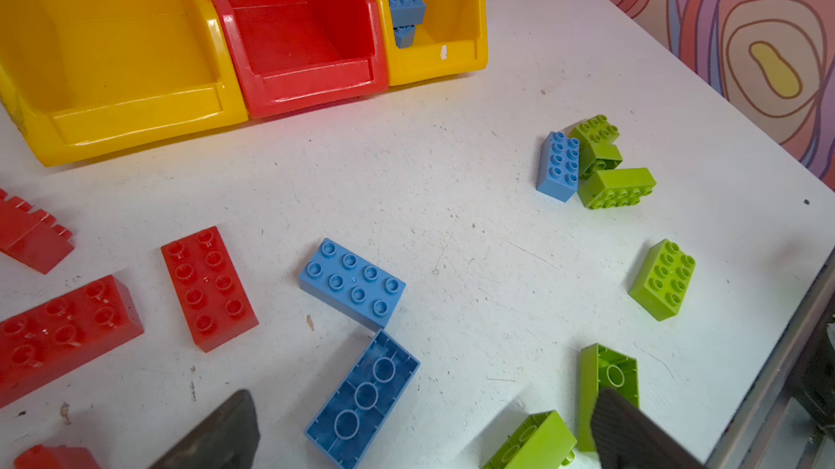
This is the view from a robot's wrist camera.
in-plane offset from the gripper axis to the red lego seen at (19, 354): 19 cm to the left and 4 cm down
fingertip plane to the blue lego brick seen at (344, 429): 6 cm
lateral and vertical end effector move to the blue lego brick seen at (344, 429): 4 cm to the left and 10 cm down
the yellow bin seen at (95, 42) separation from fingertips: 39 cm
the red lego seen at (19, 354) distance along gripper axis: 6 cm
